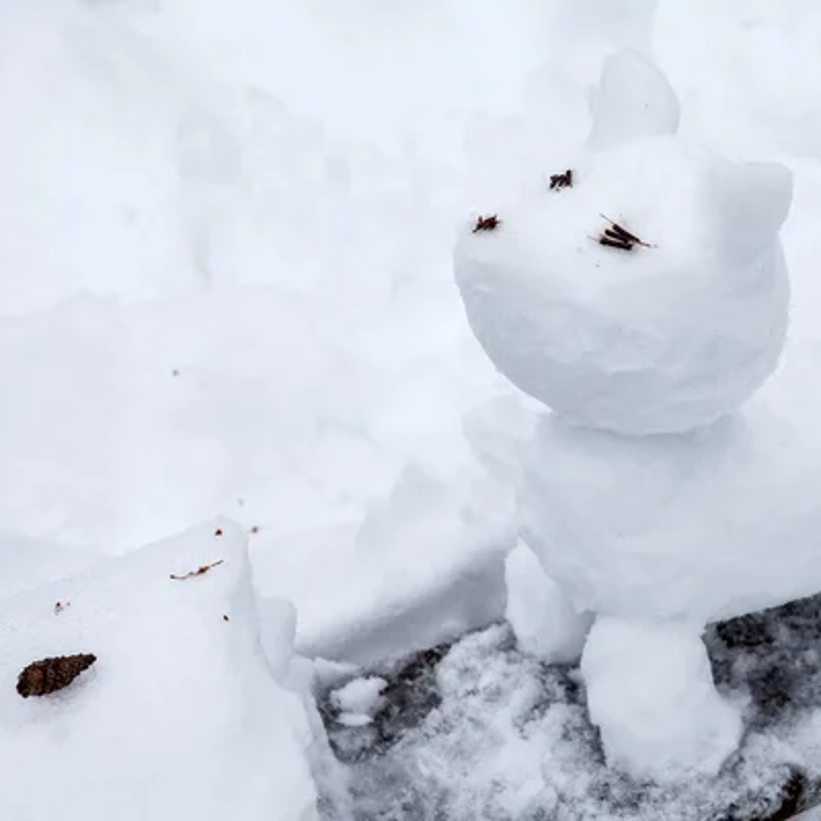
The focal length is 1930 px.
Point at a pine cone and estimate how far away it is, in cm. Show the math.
Location: (52, 674)
Edges: (19, 688), (93, 657)
Span in the image = sqrt((93 - 19)^2 + (688 - 657)^2) = 80 px
True span: about 4.1 cm
Depth = focal length * true span / span in the image = 1930 * 4.1 / 80 = 98.9 cm
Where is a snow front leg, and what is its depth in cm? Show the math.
Location: (657, 700)
Edges: (602, 616), (705, 774)
Span in the image = sqrt((705 - 602)^2 + (774 - 616)^2) = 189 px
True span: about 10.4 cm
Depth = focal length * true span / span in the image = 1930 * 10.4 / 189 = 106.2 cm
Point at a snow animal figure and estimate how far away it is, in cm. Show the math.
Location: (709, 417)
Edges: (641, 60), (733, 750)
Span in the image = sqrt((733 - 641)^2 + (750 - 60)^2) = 696 px
True span: about 37.9 cm
Depth = focal length * true span / span in the image = 1930 * 37.9 / 696 = 105.1 cm
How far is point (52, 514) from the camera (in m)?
1.381
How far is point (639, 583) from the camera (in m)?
1.050
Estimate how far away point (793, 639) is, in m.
1.184
